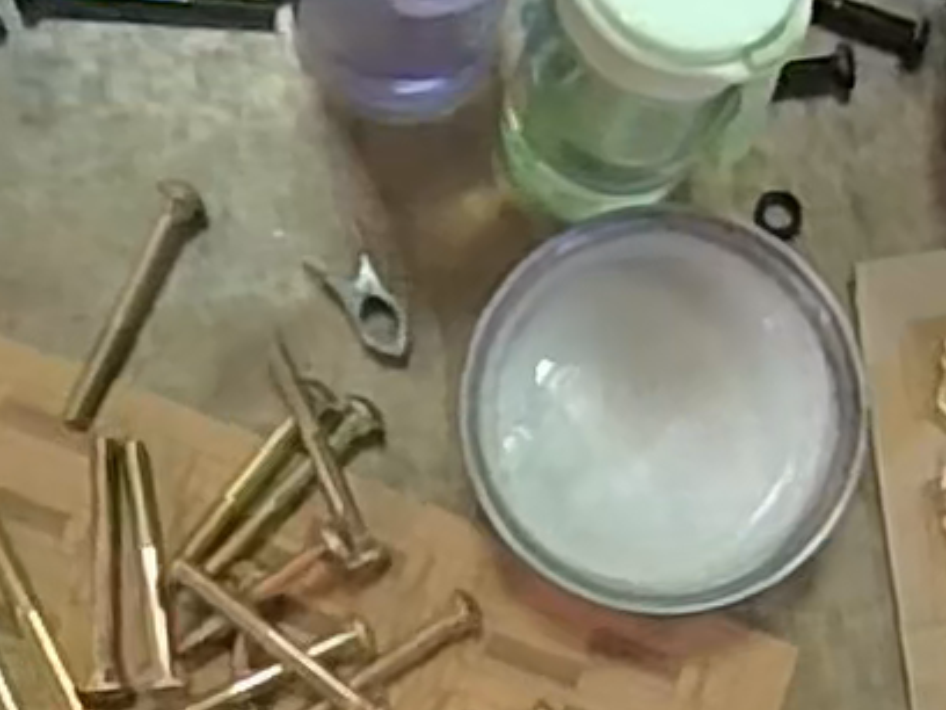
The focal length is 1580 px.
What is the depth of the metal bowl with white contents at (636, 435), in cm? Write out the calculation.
Edge pixels: (662, 206), (662, 616)
True span ≈ 15.3 cm
Span in pixels = 616 - 206 = 410 px
Depth = focal length * true span / span in pixels = 1580 * 15.3 / 410 = 59.0 cm
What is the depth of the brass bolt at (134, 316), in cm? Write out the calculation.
Edge pixels: (190, 185), (85, 432)
True span ≈ 9.8 cm
Span in pixels = sqrt((190 - 85)^2 + (432 - 185)^2) = 268 px
Depth = focal length * true span / span in pixels = 1580 * 9.8 / 268 = 57.8 cm
